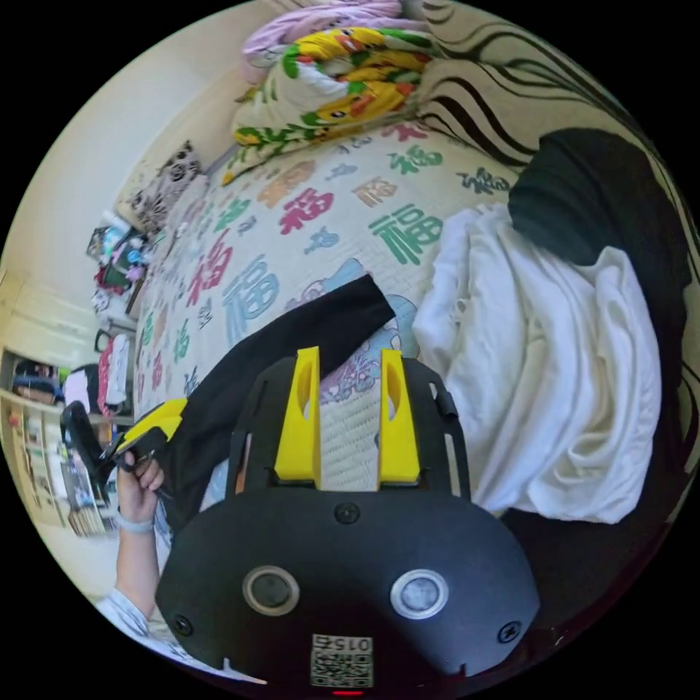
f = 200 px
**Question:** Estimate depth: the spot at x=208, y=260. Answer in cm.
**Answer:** 38.7

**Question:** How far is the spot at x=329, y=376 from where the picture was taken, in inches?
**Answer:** 8.0

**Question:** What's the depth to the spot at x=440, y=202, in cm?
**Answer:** 20.4

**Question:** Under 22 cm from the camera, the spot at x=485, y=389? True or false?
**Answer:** True

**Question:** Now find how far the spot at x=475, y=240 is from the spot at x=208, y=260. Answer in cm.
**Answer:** 52.6

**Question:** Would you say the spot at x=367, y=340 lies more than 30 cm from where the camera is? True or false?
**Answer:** False

